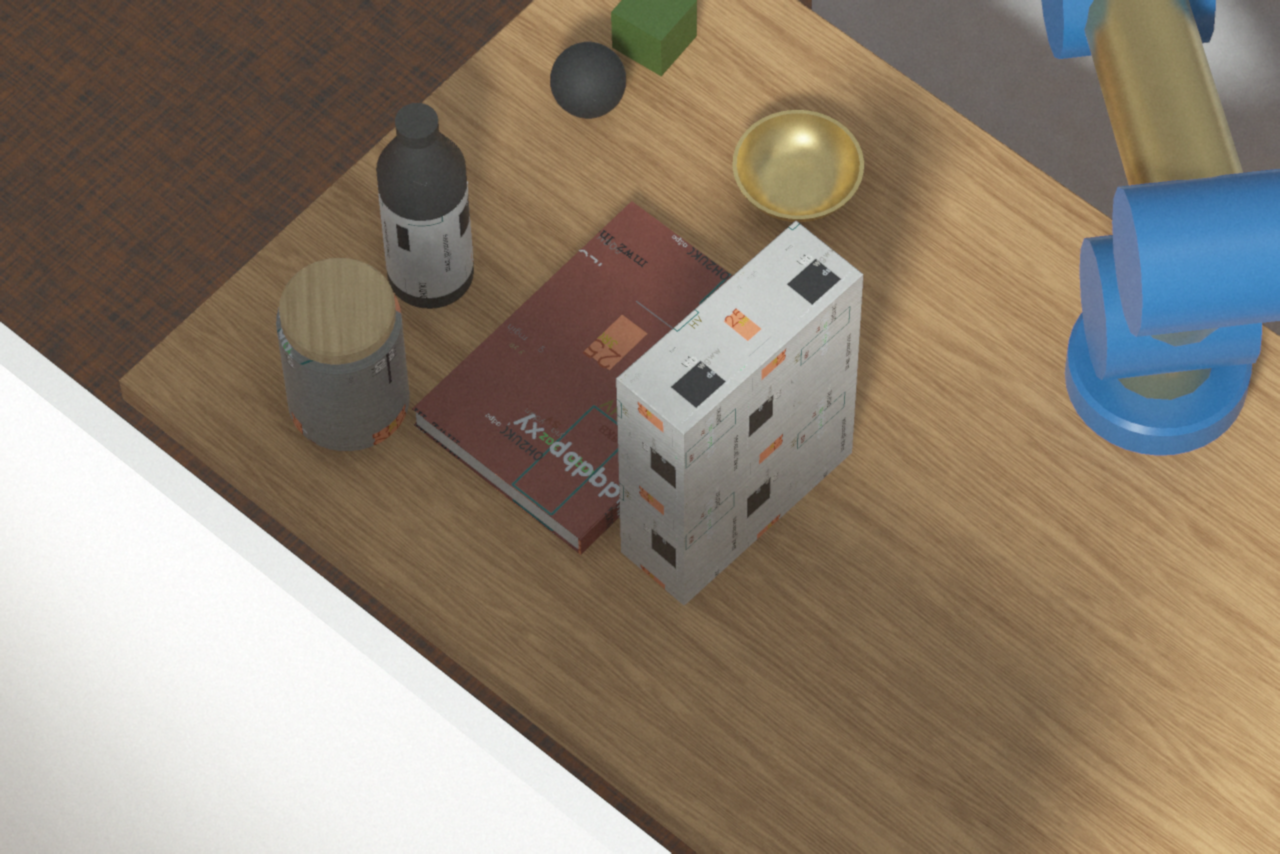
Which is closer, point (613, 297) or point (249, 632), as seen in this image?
point (249, 632)

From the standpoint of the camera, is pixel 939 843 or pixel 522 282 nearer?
pixel 939 843

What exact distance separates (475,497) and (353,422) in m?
0.102

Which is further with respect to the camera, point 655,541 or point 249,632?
point 655,541

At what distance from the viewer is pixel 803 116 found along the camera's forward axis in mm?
3277

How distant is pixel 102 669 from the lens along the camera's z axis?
2.813 meters

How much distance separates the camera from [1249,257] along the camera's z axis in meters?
2.889

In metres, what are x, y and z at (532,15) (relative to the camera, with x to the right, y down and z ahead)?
(-0.081, -0.310, 3.357)

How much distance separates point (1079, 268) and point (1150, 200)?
23.5 cm

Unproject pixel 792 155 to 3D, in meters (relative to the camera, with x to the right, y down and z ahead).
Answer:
(0.112, -0.200, 3.286)

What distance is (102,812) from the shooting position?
3.056 m

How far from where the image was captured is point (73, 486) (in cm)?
259.2

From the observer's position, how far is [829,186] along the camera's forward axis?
10.733 feet

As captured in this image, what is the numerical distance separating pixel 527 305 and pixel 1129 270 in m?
0.485

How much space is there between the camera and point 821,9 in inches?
150.57

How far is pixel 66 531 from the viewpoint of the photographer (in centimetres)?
266.3

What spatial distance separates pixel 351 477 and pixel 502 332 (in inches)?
5.97
